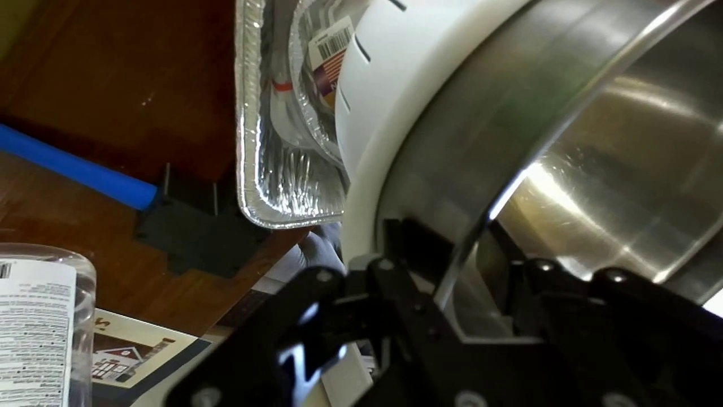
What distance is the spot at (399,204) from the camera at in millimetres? 161
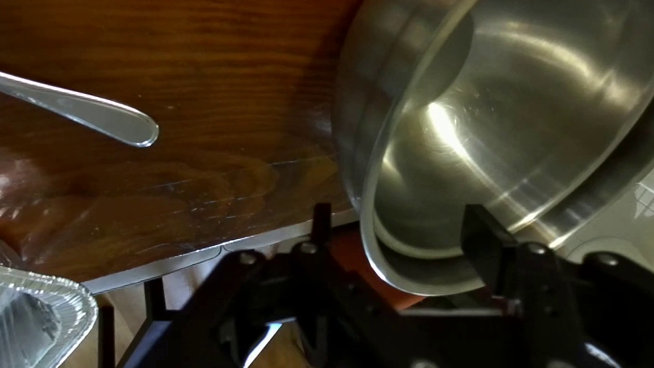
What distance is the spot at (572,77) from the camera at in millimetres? 293
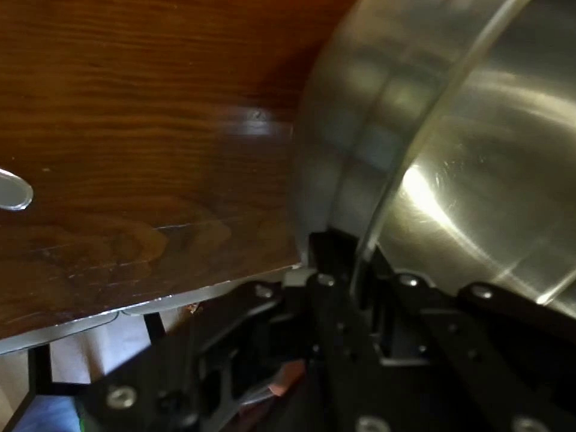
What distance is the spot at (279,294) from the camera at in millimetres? 121
